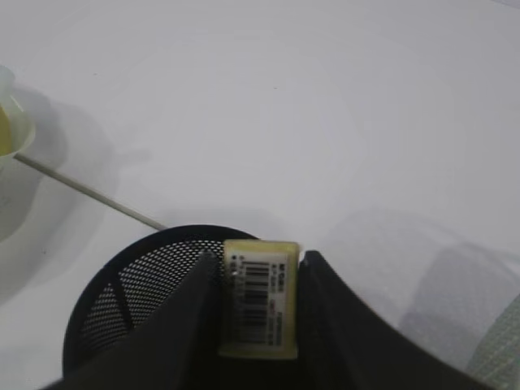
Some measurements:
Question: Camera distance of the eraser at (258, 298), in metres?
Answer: 0.11 m.

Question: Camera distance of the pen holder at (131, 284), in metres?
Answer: 0.16 m.

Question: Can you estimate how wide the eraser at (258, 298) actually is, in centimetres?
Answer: About 2 cm, judging by the image.

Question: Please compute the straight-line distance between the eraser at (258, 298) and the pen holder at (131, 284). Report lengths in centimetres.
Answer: roughly 7 cm

